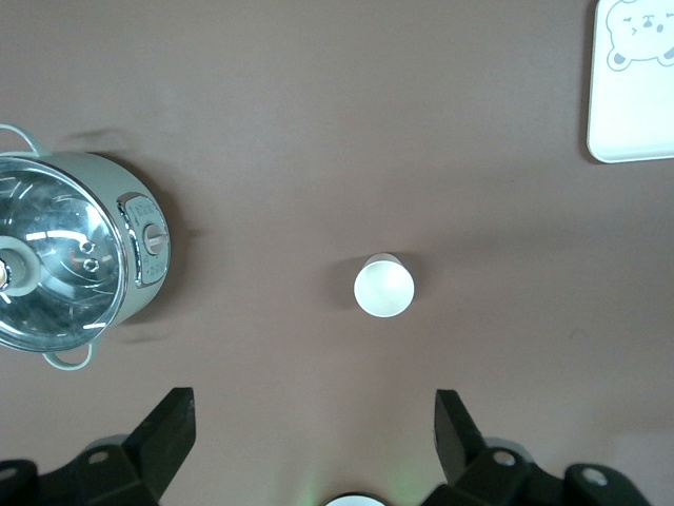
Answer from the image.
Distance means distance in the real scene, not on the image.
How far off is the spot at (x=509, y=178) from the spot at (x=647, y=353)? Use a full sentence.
A string stretched from the spot at (x=647, y=353) to the spot at (x=509, y=178) would measure 0.355m.

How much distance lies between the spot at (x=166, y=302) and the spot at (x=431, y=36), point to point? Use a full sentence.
distance from the spot at (x=166, y=302) to the spot at (x=431, y=36) is roughly 0.539m

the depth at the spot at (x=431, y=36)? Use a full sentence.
Relative to the camera, the spot at (x=431, y=36) sits at a depth of 0.530m.

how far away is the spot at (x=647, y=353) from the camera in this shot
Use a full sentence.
From the lens, the spot at (x=647, y=353) is about 0.625m away.

